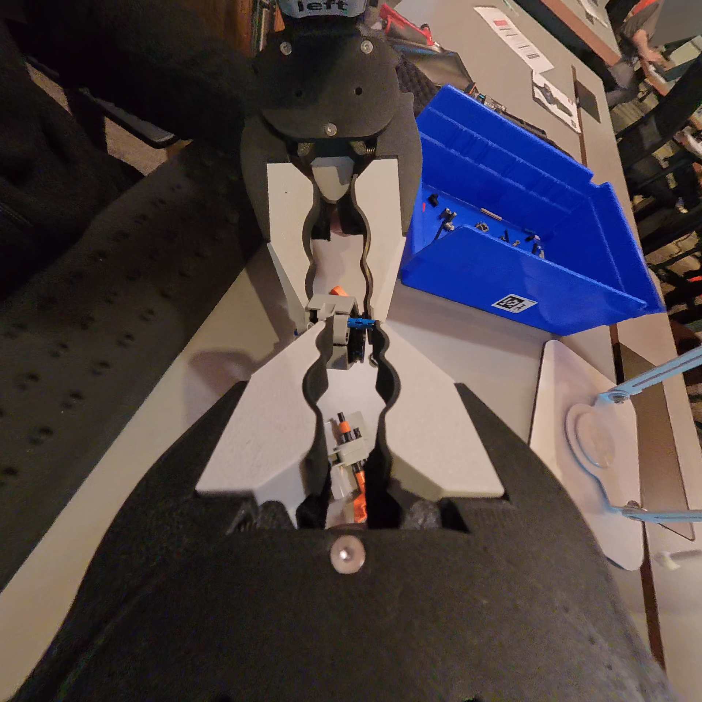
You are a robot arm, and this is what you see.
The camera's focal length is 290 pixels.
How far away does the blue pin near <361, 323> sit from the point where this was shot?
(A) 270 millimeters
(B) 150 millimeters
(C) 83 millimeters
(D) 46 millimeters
B
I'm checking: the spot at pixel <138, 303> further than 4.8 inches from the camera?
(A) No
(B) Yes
B
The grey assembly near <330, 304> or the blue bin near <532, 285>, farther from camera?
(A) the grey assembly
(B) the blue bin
B
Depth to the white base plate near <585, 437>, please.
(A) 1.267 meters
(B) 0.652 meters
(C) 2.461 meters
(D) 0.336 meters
D
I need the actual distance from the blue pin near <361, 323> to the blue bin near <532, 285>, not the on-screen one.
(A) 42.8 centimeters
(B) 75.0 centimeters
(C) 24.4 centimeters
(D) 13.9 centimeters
C
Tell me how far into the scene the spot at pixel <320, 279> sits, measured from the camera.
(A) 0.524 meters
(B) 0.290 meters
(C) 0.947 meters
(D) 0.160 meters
B
